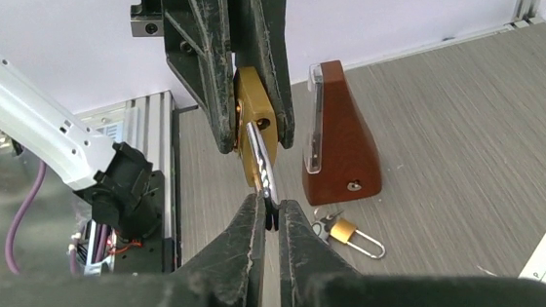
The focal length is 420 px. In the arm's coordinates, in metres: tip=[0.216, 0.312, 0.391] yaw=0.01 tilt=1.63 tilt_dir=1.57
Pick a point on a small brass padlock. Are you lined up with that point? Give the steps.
Small brass padlock: at (343, 229)
Spot straight below the gripper: below the image
Offset right in the image ≈ 0.033 m
Offset up in the image ≈ 0.221 m
Image right, in the arm's axes = (cos(yaw), sin(yaw)) = (cos(0.01), sin(0.01)) = (1.000, 0.010)
Image up, in the arm's axes = (-sin(yaw), cos(yaw)) = (-0.010, 1.000)
Move = offset right * image right + offset up * image up = 0.033 * (1.000, 0.010) + 0.221 * (-0.010, 1.000) = (0.031, 0.221) m
New position = tip + move = (0.216, 0.312) + (0.031, 0.221) = (0.247, 0.533) m
Length of the move = sqrt(0.031^2 + 0.221^2) = 0.223 m
Lined up (within 0.02 m)? 0.223 >= 0.02, so no
